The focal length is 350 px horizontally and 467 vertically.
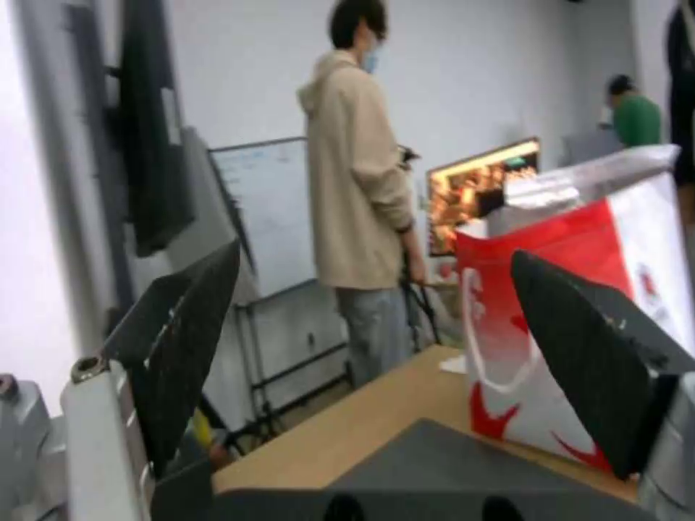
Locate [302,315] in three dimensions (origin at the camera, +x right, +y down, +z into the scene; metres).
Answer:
(-0.424, 0.386, 3.322)

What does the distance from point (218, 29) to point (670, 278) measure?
324.2cm

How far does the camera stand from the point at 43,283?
1.942ft

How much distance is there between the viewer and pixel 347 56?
4.503 ft

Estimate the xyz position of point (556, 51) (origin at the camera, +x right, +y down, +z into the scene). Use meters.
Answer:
(3.216, -2.426, 5.388)

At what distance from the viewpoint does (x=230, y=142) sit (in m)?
2.924

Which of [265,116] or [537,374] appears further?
[265,116]

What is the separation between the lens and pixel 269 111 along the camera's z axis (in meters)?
3.097

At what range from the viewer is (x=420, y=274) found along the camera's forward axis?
4.949ft

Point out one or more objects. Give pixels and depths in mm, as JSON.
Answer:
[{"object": "bag", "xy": [579, 242], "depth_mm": 426}]

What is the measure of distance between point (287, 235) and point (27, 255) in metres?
2.517

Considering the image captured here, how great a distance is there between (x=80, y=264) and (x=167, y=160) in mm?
309

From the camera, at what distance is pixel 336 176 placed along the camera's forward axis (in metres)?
1.369

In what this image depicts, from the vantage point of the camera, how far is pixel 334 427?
2.537 feet

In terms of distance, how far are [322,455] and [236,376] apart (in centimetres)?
260.8

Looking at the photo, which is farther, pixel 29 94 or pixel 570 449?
pixel 29 94

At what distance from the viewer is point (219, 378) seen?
300.2 centimetres

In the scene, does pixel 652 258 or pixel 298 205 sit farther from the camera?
pixel 298 205
